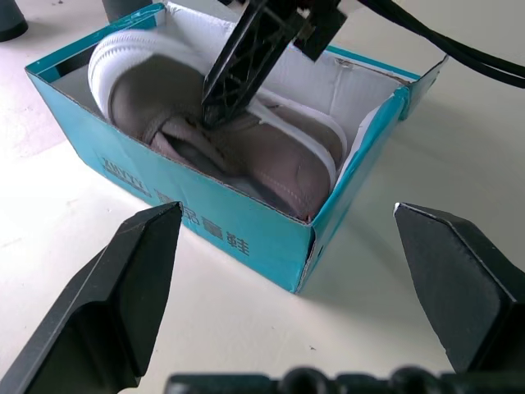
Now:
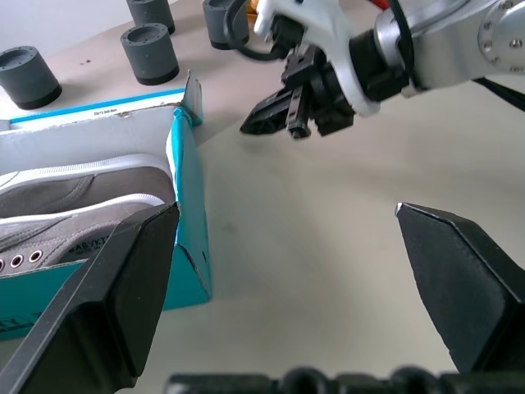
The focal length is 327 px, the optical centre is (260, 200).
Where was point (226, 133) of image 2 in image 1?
hidden
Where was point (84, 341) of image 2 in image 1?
on the gripper
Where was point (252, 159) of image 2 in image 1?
hidden
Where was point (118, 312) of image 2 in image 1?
on the gripper
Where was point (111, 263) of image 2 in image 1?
on the gripper
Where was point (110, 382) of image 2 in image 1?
on the gripper
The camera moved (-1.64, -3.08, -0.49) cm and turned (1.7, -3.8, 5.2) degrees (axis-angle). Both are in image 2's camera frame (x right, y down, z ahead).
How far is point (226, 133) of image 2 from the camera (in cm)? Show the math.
In image 1: hidden, so can't triangulate
Depth ≈ 35.8 cm
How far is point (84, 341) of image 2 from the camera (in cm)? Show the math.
In image 1: it moves with the camera, so can't triangulate
Depth ≈ 6.1 cm
